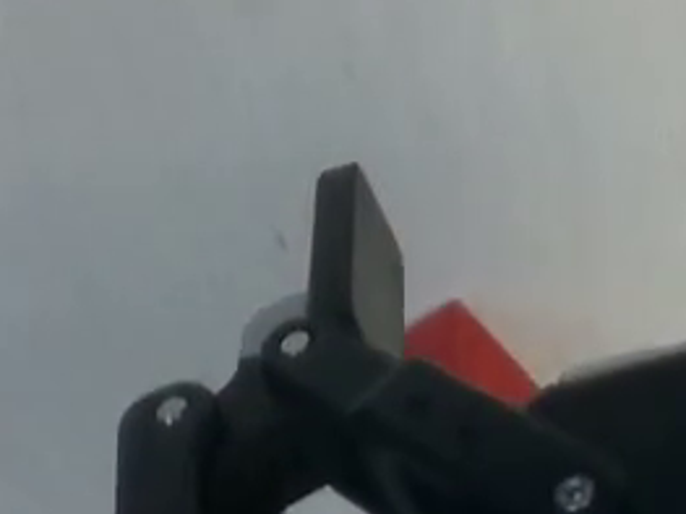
sensor-to-pixel (x=123, y=319) distance:
52.4 cm
pixel (x=556, y=343) ↔ the red cube at pixel (x=468, y=350) distance:
3.9 cm
depth of the red cube at pixel (x=468, y=350):
50.1 cm
lens-to-pixel (x=11, y=79) distance:
47.4 cm
pixel (x=178, y=16) depth (from camera):
46.0 cm
lens-to-pixel (x=525, y=150) distance:
48.1 cm
greater camera distance (pixel (x=556, y=343), pixel (x=382, y=3)):
Pixel (x=556, y=343)
